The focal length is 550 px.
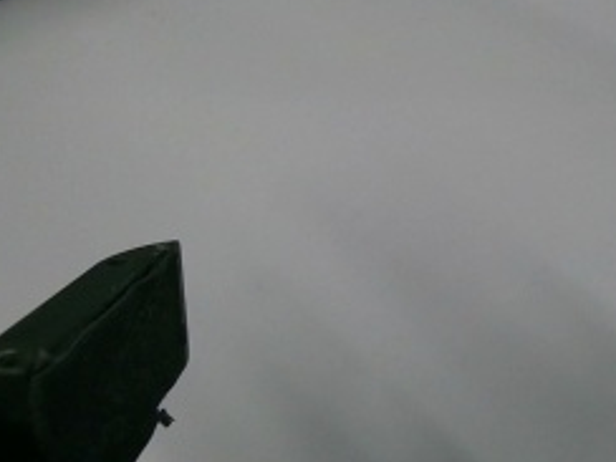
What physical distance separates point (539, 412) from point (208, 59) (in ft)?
0.722

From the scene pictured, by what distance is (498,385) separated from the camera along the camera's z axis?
0.502 feet

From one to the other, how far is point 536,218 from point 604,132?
0.057 m

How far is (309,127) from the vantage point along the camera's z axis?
0.235 metres

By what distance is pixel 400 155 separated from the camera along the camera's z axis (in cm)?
21.7

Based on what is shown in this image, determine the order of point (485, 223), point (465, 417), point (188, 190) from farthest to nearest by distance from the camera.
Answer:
point (188, 190), point (485, 223), point (465, 417)

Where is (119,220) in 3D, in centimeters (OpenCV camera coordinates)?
(-7.0, -0.4, 21.7)

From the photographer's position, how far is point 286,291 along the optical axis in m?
0.185

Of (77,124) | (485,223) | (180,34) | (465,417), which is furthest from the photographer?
(180,34)

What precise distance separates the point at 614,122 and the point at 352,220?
11.8 centimetres

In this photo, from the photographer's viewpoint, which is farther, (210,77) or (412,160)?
(210,77)

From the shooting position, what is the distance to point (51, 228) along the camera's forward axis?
220 mm

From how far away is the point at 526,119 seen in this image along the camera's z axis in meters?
0.219

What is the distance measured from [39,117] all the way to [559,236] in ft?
0.756

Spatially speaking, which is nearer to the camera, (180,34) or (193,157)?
(193,157)

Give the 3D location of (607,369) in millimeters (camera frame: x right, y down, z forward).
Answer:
(87, 41, 150)

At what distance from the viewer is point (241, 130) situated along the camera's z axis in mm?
241

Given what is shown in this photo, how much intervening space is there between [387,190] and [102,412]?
0.496 ft

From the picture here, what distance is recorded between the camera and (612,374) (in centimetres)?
14.9

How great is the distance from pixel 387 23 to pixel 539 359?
7.53 inches

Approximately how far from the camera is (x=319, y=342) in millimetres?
172

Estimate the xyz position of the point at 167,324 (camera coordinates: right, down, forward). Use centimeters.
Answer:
(-2.1, 1.4, 8.7)
